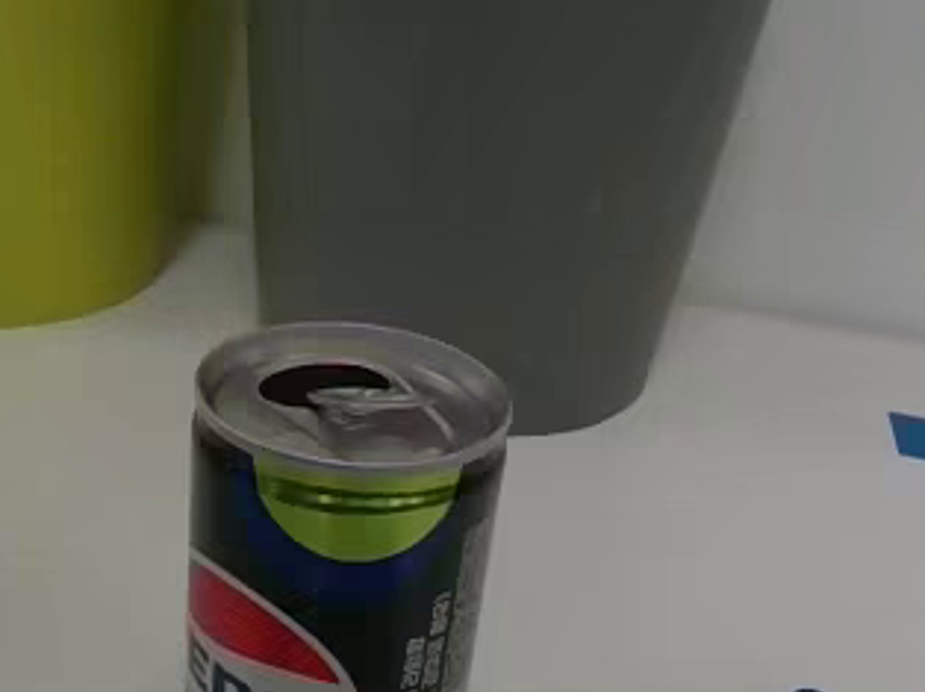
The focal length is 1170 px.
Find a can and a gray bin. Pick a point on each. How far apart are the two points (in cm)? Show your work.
Can: pixel (343, 522), depth ≈ 17.2 cm
Gray bin: pixel (505, 4), depth ≈ 32.5 cm
Gap across the image ≈ 13.8 cm
Depth gap = 32.5 − 17.2 = 15.3 cm
Distance = √(gap across the image² + depth gap²) = √(13.8² + 15.3²) = 20.6 cm
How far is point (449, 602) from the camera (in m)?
0.19
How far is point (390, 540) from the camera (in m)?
0.17
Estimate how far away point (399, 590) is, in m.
0.18
